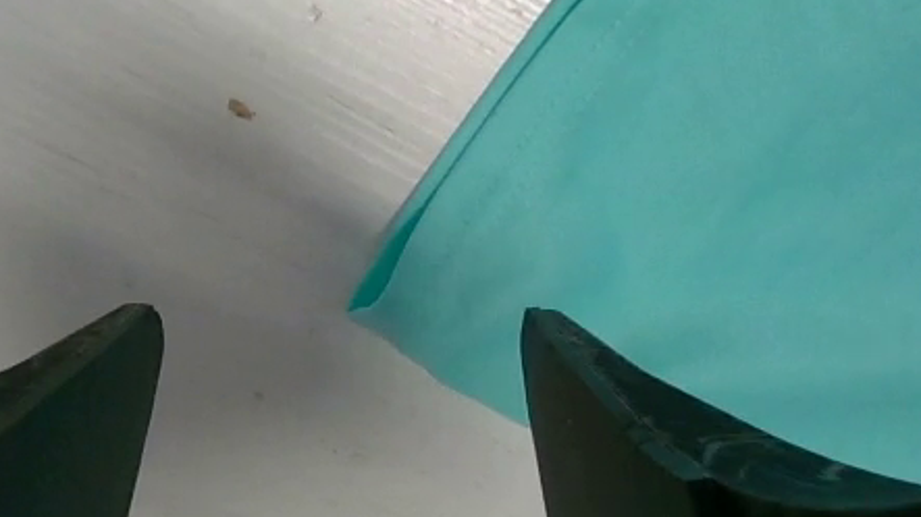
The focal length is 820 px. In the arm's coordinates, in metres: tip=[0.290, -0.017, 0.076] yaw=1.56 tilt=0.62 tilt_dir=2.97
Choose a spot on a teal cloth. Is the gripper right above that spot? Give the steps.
Teal cloth: at (753, 154)
Where the gripper would land: (319, 231)
Offset right in the image ≈ 0.115 m
Offset up in the image ≈ 0.019 m
Image right, in the arm's axes = (cos(yaw), sin(yaw)) = (cos(1.56), sin(1.56)) = (0.011, 1.000)
Image up, in the arm's axes = (-sin(yaw), cos(yaw)) = (-1.000, 0.011)
Move = offset right · image right + offset up · image up = 0.115 · (0.011, 1.000) + 0.019 · (-1.000, 0.011) = (-0.018, 0.115) m
Goal = tip + move = (0.290, -0.017) + (-0.018, 0.115) = (0.272, 0.098) m
Length of the move = √((-0.018)² + 0.115²) = 0.116 m
Lined up (within 0.02 m)? 0.116 ≥ 0.02, so no
